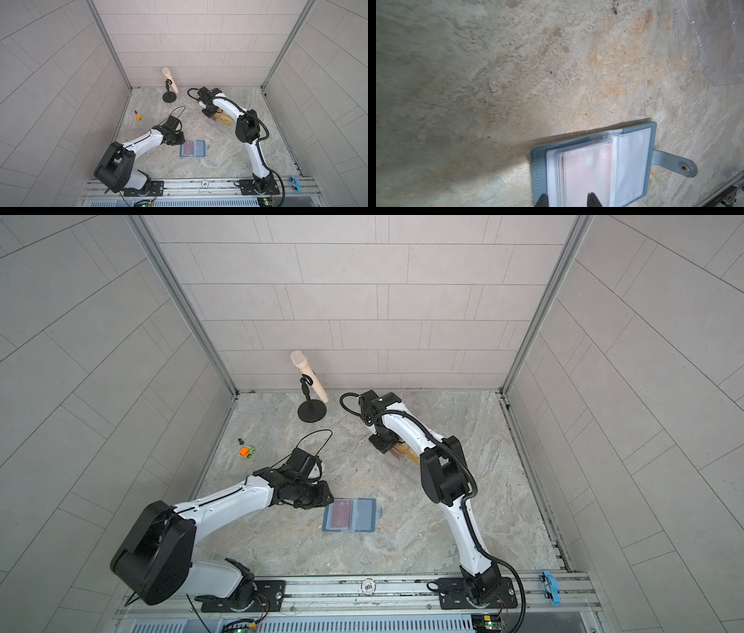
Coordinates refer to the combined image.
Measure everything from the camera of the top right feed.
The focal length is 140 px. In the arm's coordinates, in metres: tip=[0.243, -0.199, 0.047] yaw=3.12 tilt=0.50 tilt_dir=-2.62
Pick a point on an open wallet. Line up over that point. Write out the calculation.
Open wallet: pixel (539, 171)
Spot straight below the gripper: (549, 174)
Gap right in the image ~ -0.009 m
Gap up in the image ~ 0.004 m
Image right, in the arm's axes = (cos(yaw), sin(yaw)) = (cos(3.12), sin(3.12)) = (-1.000, 0.022)
Image up, in the arm's axes = (-sin(yaw), cos(yaw)) = (-0.022, -1.000)
Move = gap right * image right + gap up * image up = -0.009 * (-1.000, 0.022) + 0.004 * (-0.022, -1.000) = (0.009, -0.004) m
Goal = tip + move = (0.243, -0.199) + (0.009, -0.004) = (0.252, -0.203) m
Distance to move = sqrt(0.009**2 + (-0.004)**2) = 0.010 m
Lined up before the move (within 0.02 m)? 0.010 < 0.02, so yes
